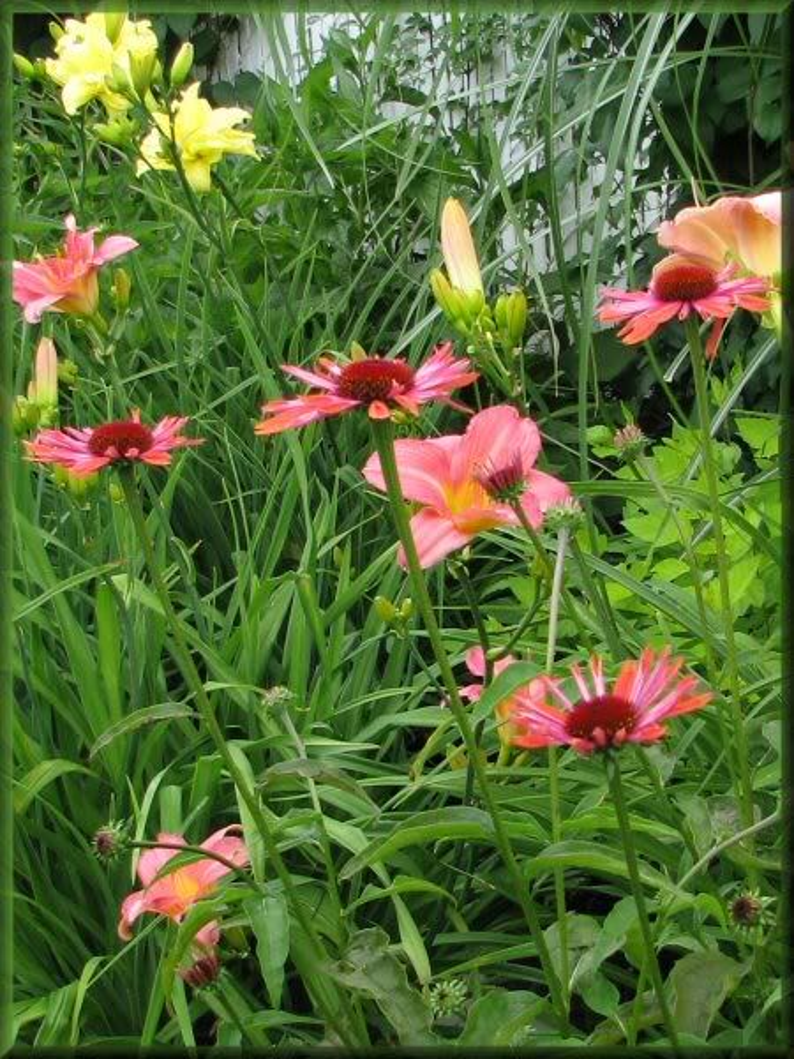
> Is the flower stem at 457,706 nearer the camera than the yellow daylily flower at 196,138 is?
A. Yes
B. No
A
> distance the spot at 367,247 and the coneflower center cone at 374,378
A. 2.96m
B. 0.80m
C. 5.70m
D. 1.54m
D
> how much behind the spot at 479,449 is the spot at 108,766
A. 0.12m
B. 0.21m
C. 0.36m
C
> Give me the range from the camera to the coneflower center cone at 374,378.
A. 1.93m
B. 0.52m
C. 1.00m
D. 0.27m
C
